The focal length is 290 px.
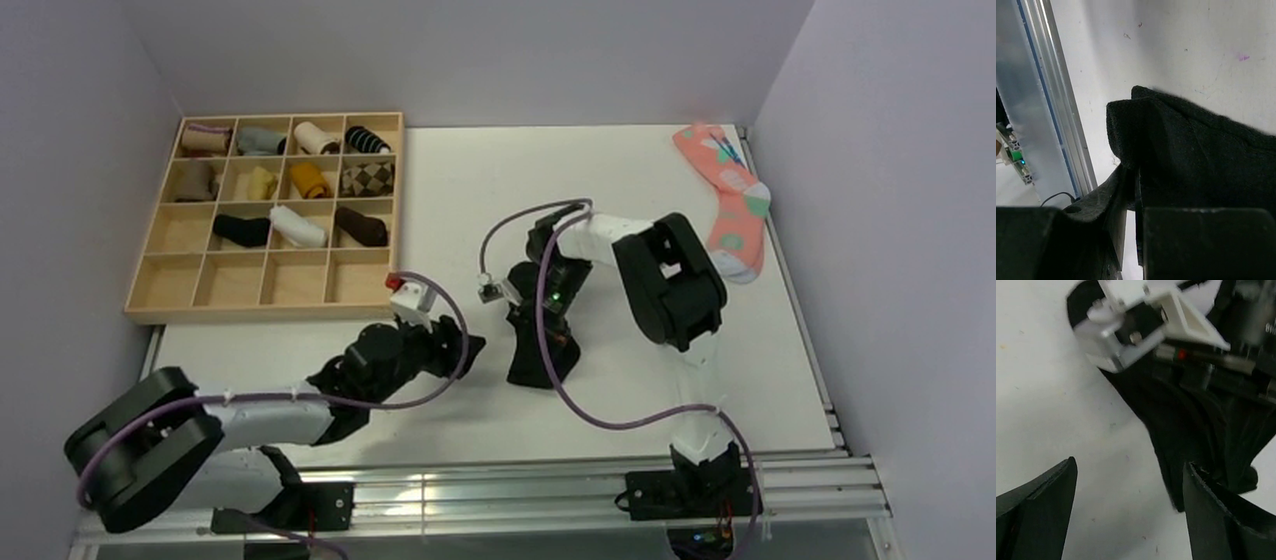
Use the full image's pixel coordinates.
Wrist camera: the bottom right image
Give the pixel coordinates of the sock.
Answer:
[1201,431]

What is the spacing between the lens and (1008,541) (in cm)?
7.5

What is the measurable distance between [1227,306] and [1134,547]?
0.183 meters

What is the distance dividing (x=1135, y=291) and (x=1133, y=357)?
0.031 metres

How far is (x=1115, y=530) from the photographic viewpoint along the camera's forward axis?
218 mm

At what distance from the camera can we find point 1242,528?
0.220 feet

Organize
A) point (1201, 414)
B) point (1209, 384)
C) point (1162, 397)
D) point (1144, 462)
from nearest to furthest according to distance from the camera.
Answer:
point (1209, 384) → point (1201, 414) → point (1144, 462) → point (1162, 397)

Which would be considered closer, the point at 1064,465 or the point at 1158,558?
the point at 1064,465

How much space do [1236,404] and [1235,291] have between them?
72mm

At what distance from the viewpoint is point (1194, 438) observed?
271 millimetres

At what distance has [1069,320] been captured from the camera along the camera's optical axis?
0.904ft

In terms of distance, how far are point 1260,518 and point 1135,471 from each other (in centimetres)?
17.1

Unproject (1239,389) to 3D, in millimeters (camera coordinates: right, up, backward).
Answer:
(64, 18, -181)

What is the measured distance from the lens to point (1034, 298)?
10.62 inches

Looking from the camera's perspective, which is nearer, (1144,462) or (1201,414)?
(1201,414)

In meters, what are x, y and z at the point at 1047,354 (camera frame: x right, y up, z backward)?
(-0.075, 0.056, -0.253)

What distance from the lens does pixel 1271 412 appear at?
0.692ft

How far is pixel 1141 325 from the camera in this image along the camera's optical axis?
149mm
